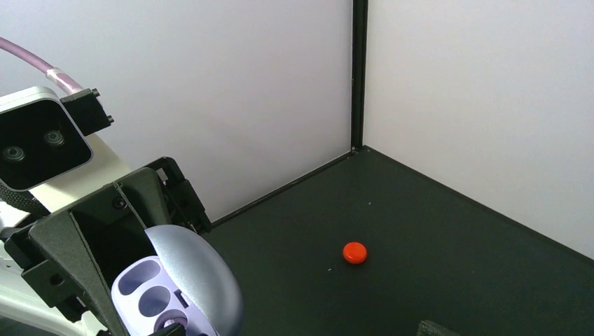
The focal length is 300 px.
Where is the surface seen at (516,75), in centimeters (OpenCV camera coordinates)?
(41.9, -17.5, 56.4)

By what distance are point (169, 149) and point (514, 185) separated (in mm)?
754

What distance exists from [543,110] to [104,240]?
0.697 meters

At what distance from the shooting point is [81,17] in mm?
490

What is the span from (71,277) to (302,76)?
0.735 m

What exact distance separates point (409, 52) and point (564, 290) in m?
0.576

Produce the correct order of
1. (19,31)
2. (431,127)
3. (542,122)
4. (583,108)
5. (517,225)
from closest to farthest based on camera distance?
(19,31) < (583,108) < (542,122) < (517,225) < (431,127)

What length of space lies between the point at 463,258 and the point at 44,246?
0.681 metres

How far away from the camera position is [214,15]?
1.994 feet

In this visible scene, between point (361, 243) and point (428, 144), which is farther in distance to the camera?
point (428, 144)

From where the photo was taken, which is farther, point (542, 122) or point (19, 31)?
point (542, 122)

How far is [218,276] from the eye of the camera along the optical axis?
0.388 feet

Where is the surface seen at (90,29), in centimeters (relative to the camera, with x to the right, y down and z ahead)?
(-34.1, -23.4, 50.4)

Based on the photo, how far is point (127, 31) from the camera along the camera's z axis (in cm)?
53.4

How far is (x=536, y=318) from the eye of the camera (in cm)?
50.8

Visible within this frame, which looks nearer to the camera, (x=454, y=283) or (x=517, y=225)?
(x=454, y=283)

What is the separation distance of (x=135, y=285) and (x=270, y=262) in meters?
0.540

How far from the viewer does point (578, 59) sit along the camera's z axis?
48.3cm

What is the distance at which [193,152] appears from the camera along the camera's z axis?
0.707 m

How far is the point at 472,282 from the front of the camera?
0.573 meters

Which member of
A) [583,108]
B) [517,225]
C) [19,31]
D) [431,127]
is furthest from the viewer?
[431,127]

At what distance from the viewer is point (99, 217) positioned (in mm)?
163

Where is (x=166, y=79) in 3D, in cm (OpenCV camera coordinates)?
(-25.5, -18.0, 60.5)
